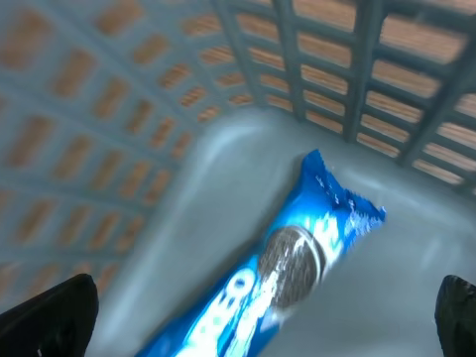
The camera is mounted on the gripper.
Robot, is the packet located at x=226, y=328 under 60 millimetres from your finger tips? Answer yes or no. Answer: No
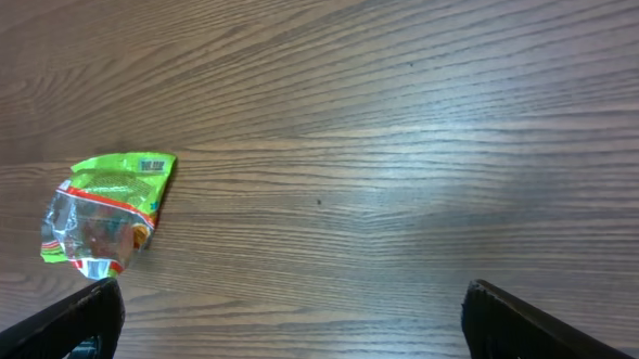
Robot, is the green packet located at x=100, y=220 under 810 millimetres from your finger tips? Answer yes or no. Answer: Yes
